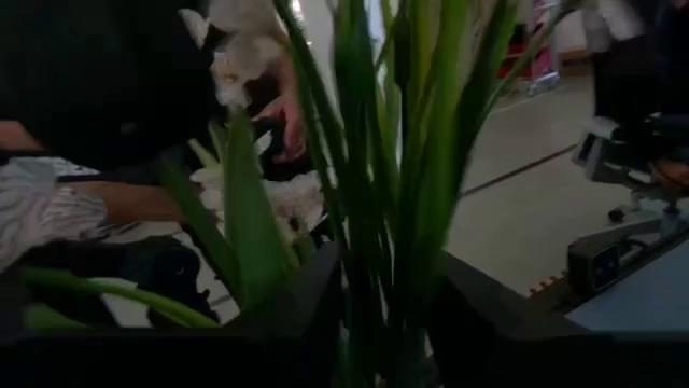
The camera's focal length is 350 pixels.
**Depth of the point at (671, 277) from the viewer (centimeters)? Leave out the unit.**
37.4

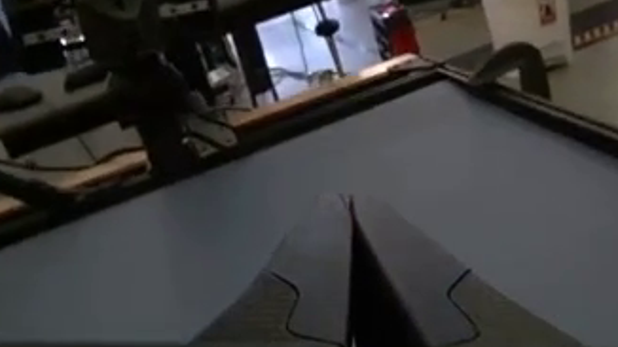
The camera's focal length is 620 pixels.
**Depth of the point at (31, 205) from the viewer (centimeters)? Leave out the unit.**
75.1

